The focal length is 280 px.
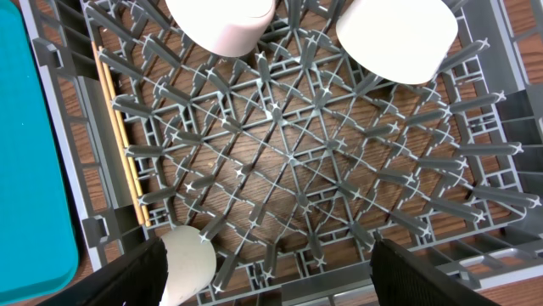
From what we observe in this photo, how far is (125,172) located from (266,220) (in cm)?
18.8

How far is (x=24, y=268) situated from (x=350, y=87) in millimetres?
505

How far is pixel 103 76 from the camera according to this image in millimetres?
348

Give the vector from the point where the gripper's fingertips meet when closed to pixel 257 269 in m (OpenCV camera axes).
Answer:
(-0.015, 0.116, 0.257)

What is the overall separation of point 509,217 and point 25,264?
63.9cm

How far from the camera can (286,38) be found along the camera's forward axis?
0.351 meters

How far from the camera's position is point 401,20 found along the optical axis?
0.246m

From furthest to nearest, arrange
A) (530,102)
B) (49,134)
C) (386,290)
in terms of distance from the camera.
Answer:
(49,134) → (530,102) → (386,290)

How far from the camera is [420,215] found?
344 mm

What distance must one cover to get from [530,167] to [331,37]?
28.0cm

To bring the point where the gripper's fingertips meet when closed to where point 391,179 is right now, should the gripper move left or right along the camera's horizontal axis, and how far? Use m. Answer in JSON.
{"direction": "right", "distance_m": 0.135}

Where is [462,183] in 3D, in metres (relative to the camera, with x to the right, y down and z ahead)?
(0.240, 0.039, 0.338)

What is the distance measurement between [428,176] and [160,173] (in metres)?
0.346

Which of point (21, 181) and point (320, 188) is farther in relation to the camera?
point (21, 181)

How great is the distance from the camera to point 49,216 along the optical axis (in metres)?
0.375

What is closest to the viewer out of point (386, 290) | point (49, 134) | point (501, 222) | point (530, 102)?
point (386, 290)

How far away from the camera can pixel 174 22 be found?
14.31 inches

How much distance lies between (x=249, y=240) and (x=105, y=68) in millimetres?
286

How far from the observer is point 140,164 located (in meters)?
0.356

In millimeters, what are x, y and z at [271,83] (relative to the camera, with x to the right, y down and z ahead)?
(4, -88, 357)

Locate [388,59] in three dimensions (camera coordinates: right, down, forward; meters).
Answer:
(0.112, -0.086, 0.258)

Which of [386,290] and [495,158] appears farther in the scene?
[495,158]

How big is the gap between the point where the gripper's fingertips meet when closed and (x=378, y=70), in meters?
0.228

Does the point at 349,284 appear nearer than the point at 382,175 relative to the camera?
Yes

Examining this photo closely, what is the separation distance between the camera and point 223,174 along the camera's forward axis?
0.364 meters

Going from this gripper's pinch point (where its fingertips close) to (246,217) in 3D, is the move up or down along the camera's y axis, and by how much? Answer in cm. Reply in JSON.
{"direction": "down", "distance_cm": 5.0}

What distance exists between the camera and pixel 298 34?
352 mm
